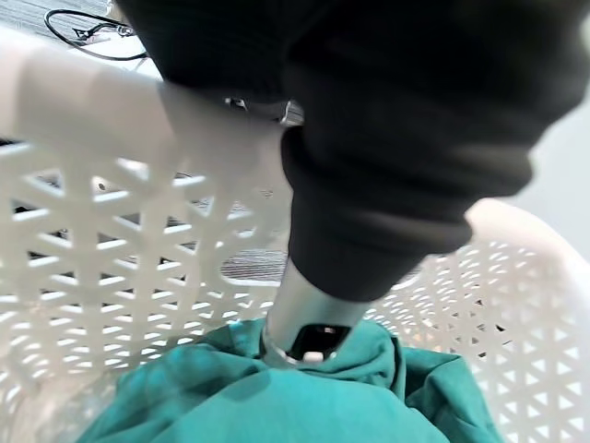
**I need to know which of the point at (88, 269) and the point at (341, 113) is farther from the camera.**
The point at (88, 269)

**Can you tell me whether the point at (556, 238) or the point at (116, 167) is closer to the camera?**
The point at (116, 167)

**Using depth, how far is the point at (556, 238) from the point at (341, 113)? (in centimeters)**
Approx. 19.0 cm

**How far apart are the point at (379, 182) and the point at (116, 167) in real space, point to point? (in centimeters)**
Approx. 5.5 cm

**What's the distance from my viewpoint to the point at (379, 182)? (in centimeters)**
Approx. 5.3 cm

